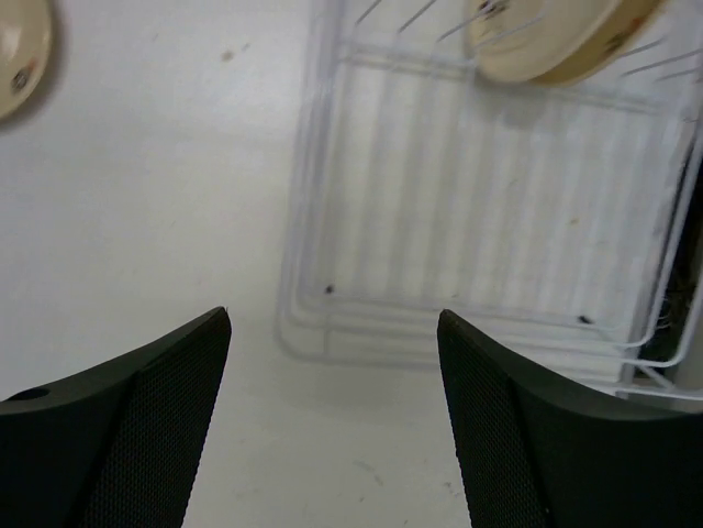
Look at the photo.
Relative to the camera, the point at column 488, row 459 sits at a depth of 9.4 centimeters.
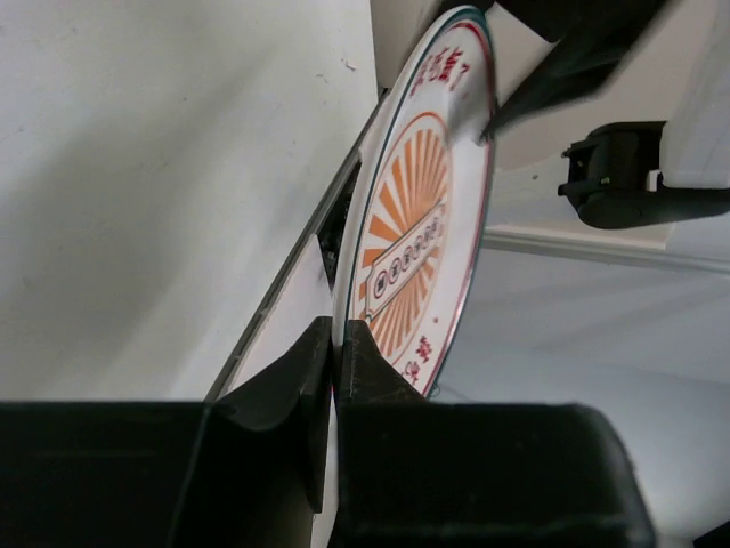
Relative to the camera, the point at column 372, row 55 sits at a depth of 71.6 centimeters.
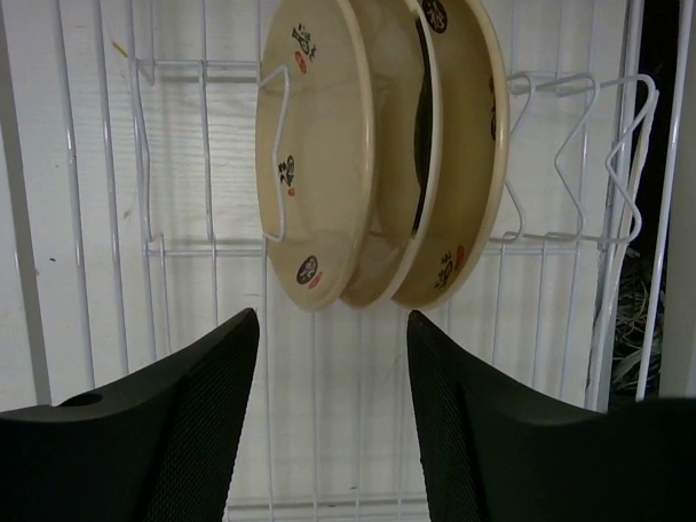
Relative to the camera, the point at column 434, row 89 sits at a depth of 14.9 centimeters.
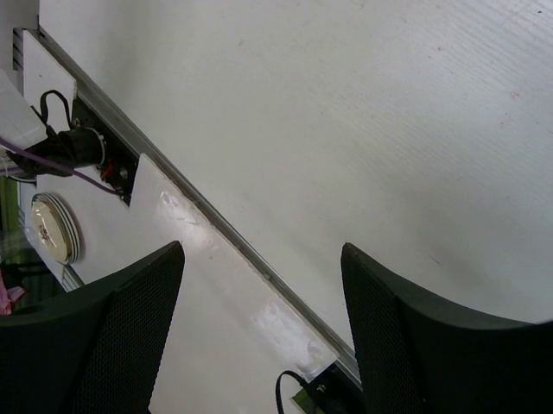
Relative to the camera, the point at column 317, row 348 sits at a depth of 42.1 centimeters.
